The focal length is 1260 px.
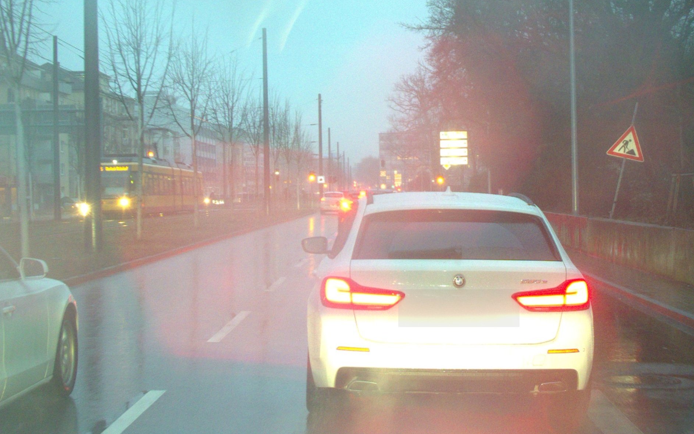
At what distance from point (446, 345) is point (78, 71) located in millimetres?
10874

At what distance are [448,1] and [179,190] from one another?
174 inches

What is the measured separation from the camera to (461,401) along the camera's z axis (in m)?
7.03

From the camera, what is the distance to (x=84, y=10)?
54.7 feet

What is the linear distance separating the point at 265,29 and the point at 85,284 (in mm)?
5047

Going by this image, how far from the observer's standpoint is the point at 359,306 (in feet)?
23.3

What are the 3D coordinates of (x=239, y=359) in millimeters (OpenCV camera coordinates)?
(-610, 808, 7167)

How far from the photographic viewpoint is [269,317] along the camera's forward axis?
708cm

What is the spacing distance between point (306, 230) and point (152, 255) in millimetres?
19274

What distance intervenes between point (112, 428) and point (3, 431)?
30.5 inches

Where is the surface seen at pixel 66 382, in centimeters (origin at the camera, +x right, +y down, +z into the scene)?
(-193, 113, 865)

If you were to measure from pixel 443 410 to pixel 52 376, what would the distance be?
285 centimetres

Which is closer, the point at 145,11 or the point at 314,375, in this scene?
the point at 314,375

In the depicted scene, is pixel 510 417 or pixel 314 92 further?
pixel 314 92

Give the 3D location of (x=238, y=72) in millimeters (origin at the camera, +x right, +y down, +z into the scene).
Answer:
(-1471, -1947, 17052)

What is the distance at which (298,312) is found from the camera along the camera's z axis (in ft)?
23.3

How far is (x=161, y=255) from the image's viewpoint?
26.1m

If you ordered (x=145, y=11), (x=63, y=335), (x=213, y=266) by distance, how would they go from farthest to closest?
(x=145, y=11), (x=63, y=335), (x=213, y=266)

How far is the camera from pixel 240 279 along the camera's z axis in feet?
23.6

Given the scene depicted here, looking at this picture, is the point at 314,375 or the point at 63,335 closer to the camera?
the point at 314,375

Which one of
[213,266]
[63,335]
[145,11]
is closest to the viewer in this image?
[213,266]

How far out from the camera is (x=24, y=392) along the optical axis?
7593mm

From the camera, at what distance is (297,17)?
55.1ft
